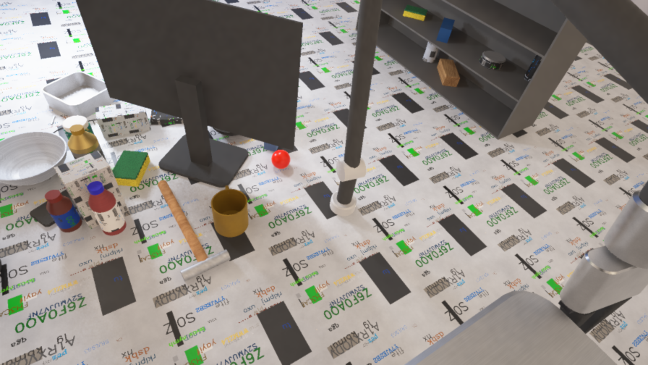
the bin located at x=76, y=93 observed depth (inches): 49.6
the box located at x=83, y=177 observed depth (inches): 32.2
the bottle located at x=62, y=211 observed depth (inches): 33.6
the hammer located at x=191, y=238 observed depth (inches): 35.4
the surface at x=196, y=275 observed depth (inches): 33.5
